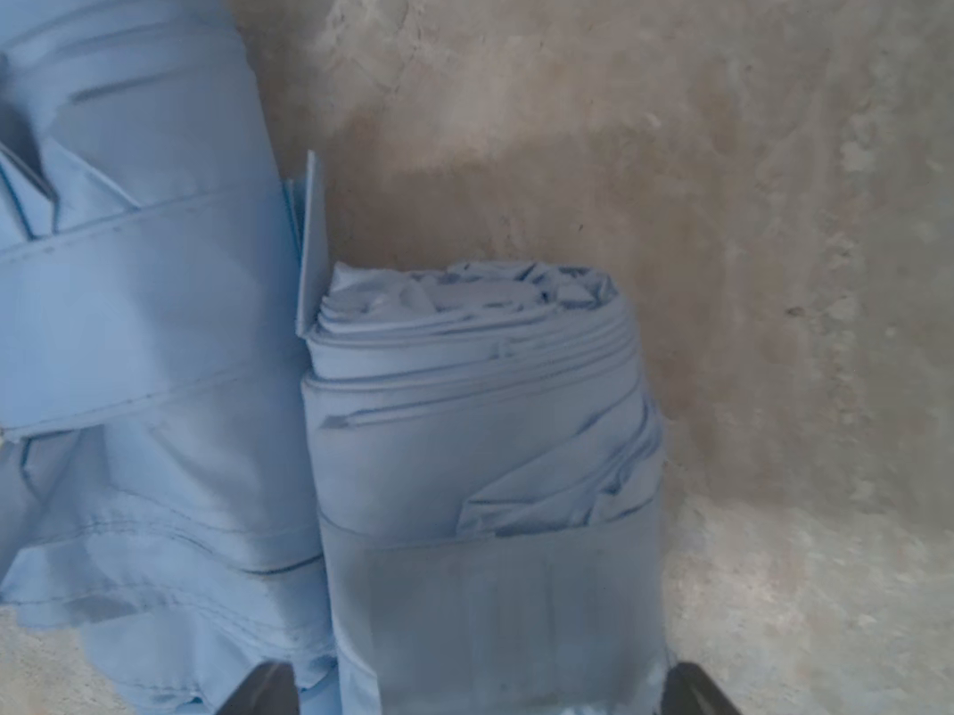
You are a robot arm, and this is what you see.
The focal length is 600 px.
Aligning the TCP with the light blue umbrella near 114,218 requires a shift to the left.
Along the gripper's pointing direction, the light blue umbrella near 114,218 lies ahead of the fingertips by 3.4 centimeters.
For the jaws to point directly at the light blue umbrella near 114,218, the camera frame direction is up.
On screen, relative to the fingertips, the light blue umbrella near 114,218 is higher.
